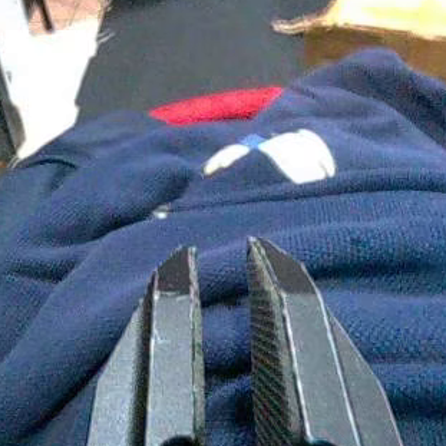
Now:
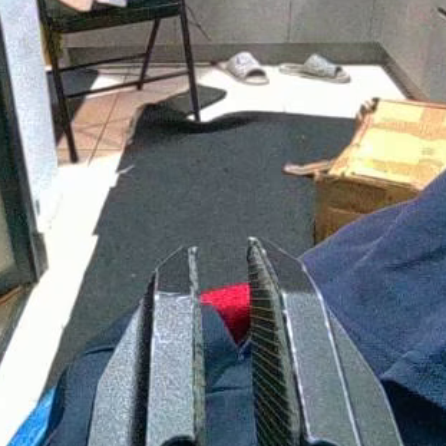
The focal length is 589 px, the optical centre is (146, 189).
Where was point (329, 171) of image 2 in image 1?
[320, 23]
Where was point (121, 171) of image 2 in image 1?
[100, 39]
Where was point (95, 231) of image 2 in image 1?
[76, 103]
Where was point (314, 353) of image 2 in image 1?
on the gripper
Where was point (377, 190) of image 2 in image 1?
[372, 39]
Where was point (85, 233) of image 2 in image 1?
[64, 104]
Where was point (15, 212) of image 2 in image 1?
out of view
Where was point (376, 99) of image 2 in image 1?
out of view
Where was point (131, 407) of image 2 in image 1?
on the gripper
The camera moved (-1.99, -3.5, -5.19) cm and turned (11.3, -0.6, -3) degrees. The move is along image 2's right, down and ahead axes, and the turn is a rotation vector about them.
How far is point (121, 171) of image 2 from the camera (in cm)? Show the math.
In image 1: (100, 39)
Lens distortion: small
With the camera's turn undone = (100, 39) rotated by (-11.3, 0.6, 3) degrees = (112, 156)
Parallax in y = 156 − 171 = -15 px
Pixels from centre = 156 − 189 = -33 px
Depth = (focal length × move down − pixels from centre × move ahead) / parallax = (589 × (-3.5) − (-33) × (-5.19)) / (-15) = (-2061.5 − 171.27) / (-15) = -2232.77 / (-15) = 148.9 cm
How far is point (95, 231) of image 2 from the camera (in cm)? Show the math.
In image 1: (76, 103)
Lens distortion: small
With the camera's turn undone = (76, 103) rotated by (-11.3, 0.6, 3) degrees = (84, 216)
Parallax in y = 216 − 231 = -15 px
Pixels from centre = 216 − 189 = 27 px
Depth = (focal length × move down − pixels from centre × move ahead) / parallax = (589 × (-3.5) − 27 × (-5.19)) / (-15) = (-2061.5 − (-140.13)) / (-15) = -1921.37 / (-15) = 128.1 cm
